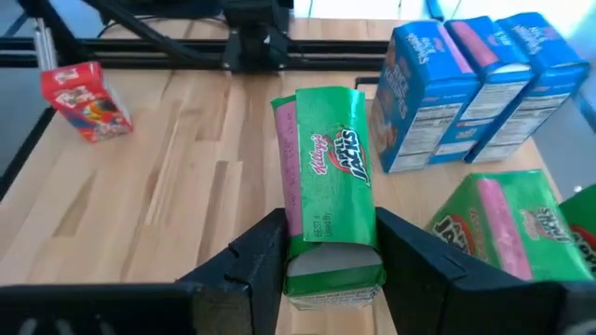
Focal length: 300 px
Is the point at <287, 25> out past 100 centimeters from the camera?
no

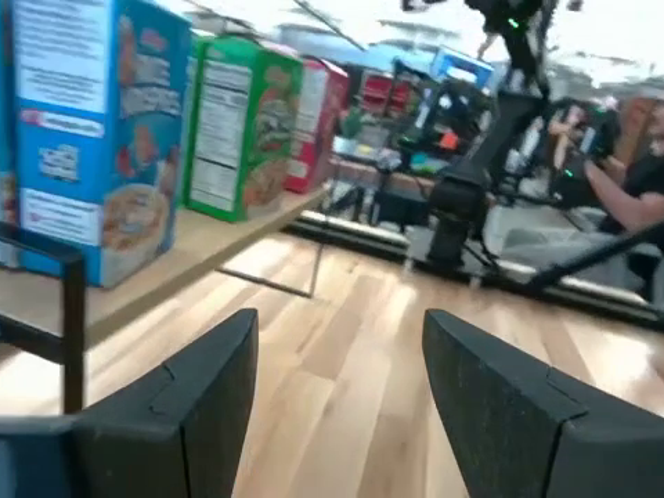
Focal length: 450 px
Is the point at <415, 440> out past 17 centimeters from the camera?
yes

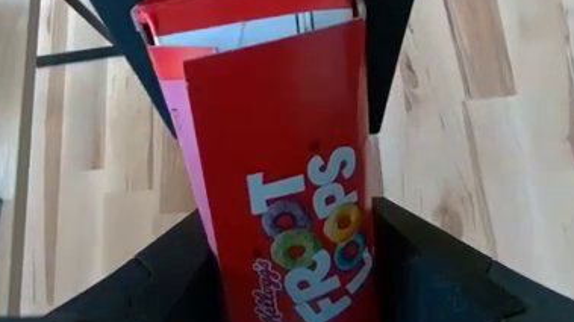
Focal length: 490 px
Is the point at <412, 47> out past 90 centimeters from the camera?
no

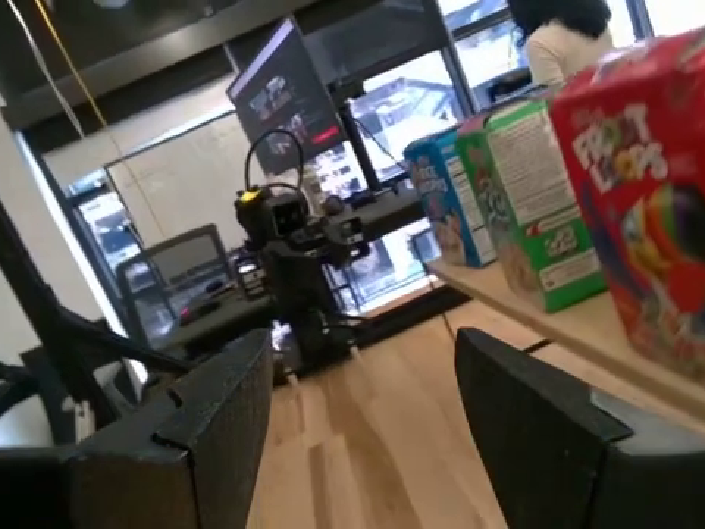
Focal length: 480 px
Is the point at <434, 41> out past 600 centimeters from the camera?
no

